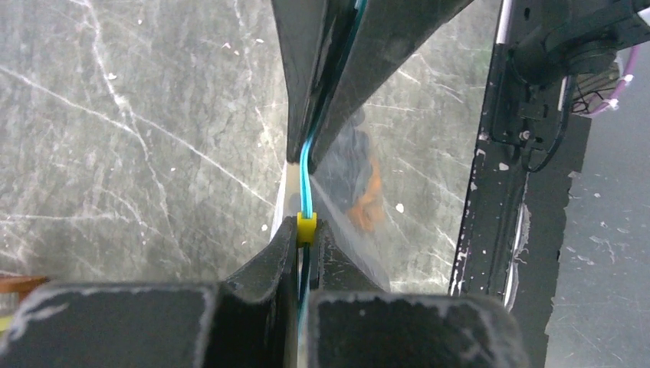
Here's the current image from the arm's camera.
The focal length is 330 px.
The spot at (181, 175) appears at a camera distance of 397 millimetres.
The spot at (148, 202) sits 396 millimetres from the camera.
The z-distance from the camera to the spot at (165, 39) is 408 millimetres.
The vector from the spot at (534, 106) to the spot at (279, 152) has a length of 302 millimetres.
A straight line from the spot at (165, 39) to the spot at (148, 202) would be 203 millimetres long.
